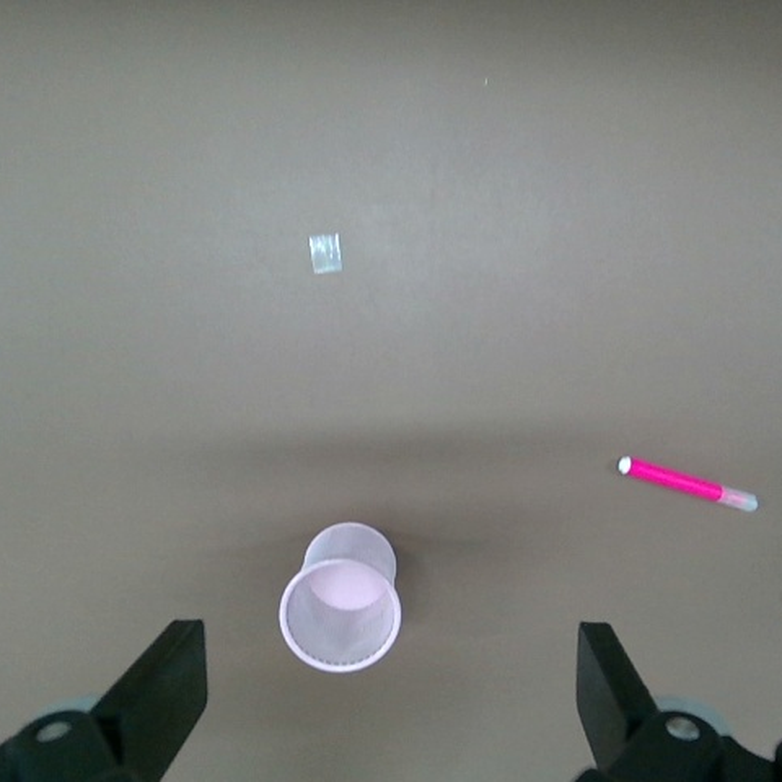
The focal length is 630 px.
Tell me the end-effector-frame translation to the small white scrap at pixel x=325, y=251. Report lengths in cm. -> left 8.1 cm; up 15.2 cm; forward 37.8 cm
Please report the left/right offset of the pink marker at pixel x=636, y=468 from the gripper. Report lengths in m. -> right 0.188 m
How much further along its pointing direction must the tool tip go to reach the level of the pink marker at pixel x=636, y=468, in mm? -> 389 mm
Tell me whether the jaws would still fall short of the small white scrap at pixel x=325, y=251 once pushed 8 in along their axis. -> yes
